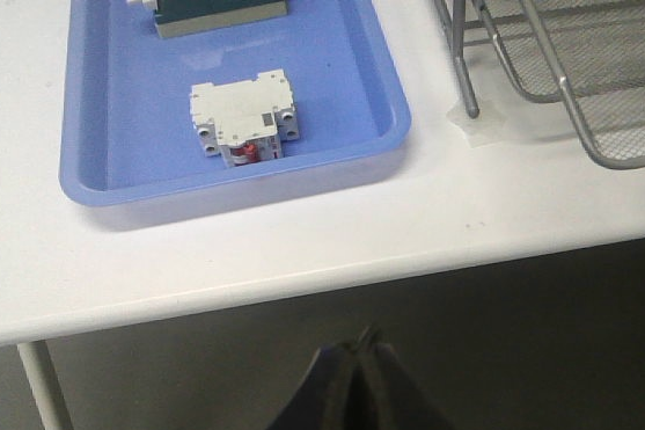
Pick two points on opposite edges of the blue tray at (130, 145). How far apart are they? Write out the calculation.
Physical span ≈ 26.5 cm
Opposite edges: (65, 103), (405, 103)
Span in the image = 405 - 65 = 340 px
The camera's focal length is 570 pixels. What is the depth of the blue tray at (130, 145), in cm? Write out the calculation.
Depth = focal length × physical span / span in the image = 570 × 26.5 / 340 = 44.4 cm
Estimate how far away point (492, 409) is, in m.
1.078
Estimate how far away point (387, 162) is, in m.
0.442
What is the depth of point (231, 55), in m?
0.507
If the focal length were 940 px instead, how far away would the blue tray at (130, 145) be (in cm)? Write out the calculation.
Depth = focal length × physical span / span in the image = 940 × 26.5 / 340 = 73.3 cm
